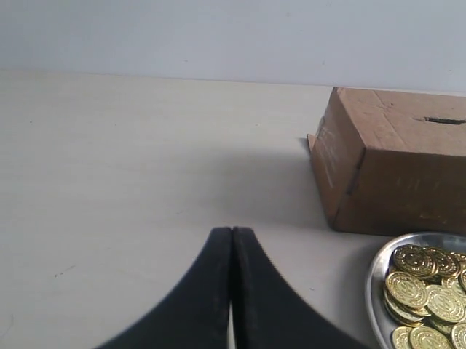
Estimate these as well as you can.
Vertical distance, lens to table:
10.6 inches.
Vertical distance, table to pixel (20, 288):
0.0 inches.
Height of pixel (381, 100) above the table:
4.1 inches.
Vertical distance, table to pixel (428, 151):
4.1 inches.
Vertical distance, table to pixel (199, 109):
0.0 inches.
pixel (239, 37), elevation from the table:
3.2 inches.
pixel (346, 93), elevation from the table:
4.1 inches.
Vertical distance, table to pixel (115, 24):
3.5 inches.
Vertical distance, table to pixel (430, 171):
3.4 inches.
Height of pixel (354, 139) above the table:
3.9 inches.
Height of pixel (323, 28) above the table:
4.1 inches.
